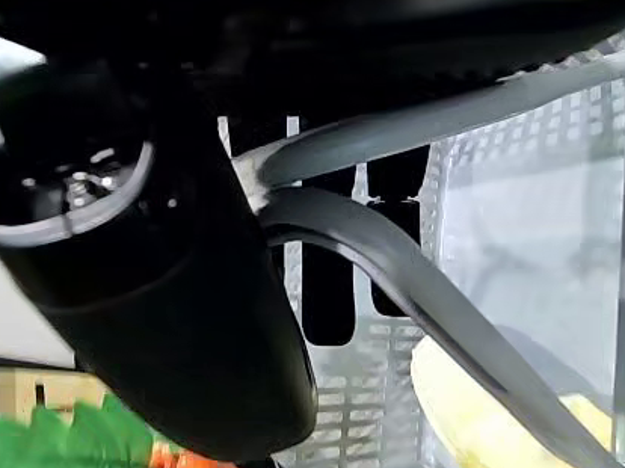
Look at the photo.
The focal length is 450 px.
Camera-wise, the spot at [480, 236] or the spot at [489, 361], which is closer? Answer in JSON. Answer: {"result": "spot at [489, 361]"}
depth from camera for the spot at [184, 360]
Report lengths in centimeters. Answer in JSON. Answer: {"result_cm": 6.4}
closer one? the spot at [406, 452] / the spot at [594, 76]
Answer in JSON. Answer: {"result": "spot at [594, 76]"}
What's the distance from my viewpoint to the spot at [313, 216] (centimeters)? Answer in JSON. Answer: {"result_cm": 7.7}
Depth to the spot at [465, 165], please. Report lengths in centimeters. Answer in JSON. Answer: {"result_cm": 40.1}
Now find how far the spot at [313, 216] is from the spot at [184, 360]. Report lengths in centimeters. Answer in JSON. Answer: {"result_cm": 3.1}
